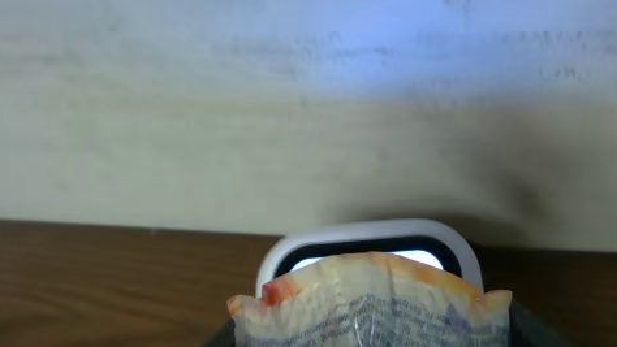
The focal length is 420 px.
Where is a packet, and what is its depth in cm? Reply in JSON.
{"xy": [372, 337], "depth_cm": 7.4}
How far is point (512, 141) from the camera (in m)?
0.183
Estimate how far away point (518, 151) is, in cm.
18.8
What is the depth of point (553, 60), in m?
0.151
